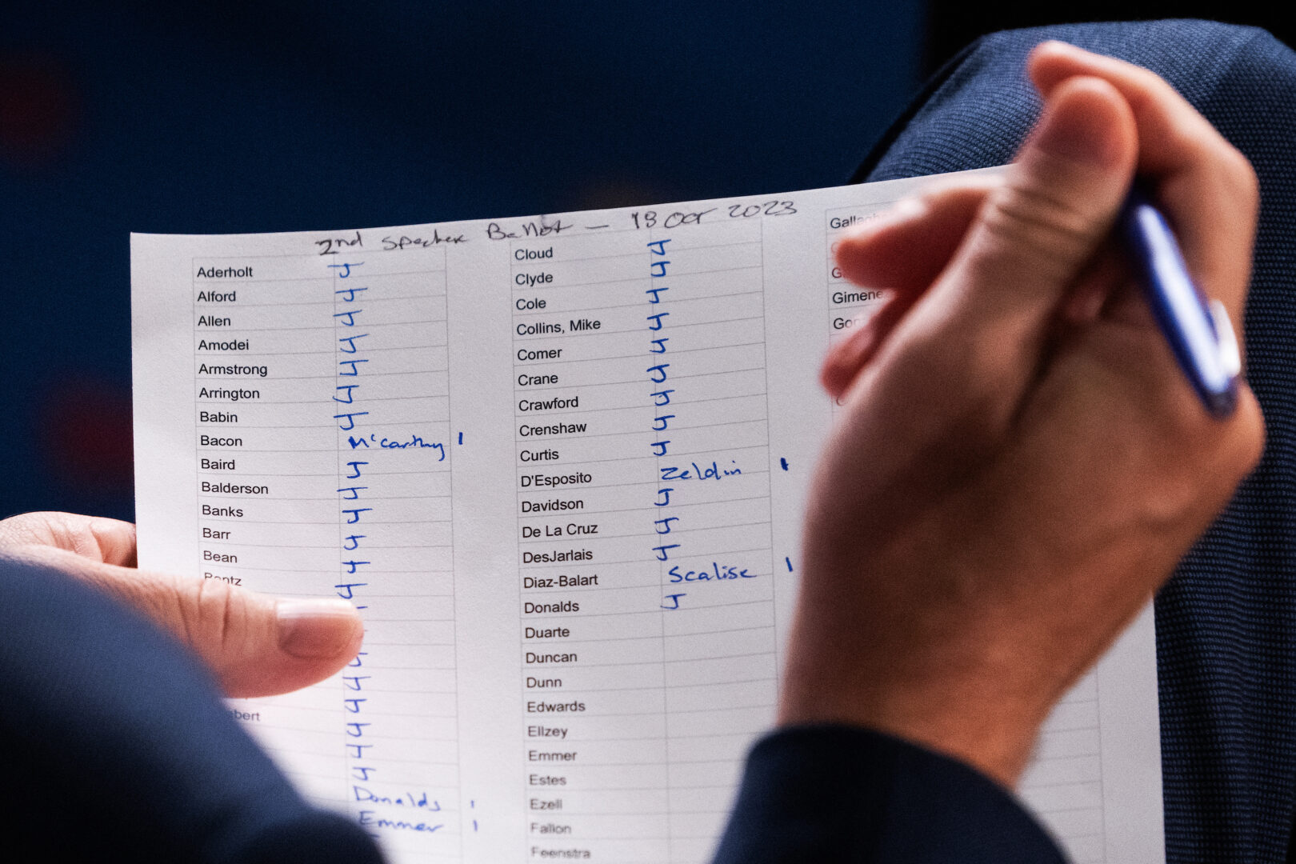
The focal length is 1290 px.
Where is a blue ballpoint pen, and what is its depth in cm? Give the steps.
Location: (1182, 307)
Endpoints: (1130, 190), (1231, 411)
Span in pixels = sqrt((1231 - 1130)^2 + (411 - 190)^2) = 243 px
Physical span: about 4.9 cm
Distance = focal length * physical span / span in pixels = 1290 * 4.9 / 243 = 26.0 cm
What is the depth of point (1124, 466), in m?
0.273
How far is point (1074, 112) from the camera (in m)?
0.260
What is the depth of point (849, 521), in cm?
28.2
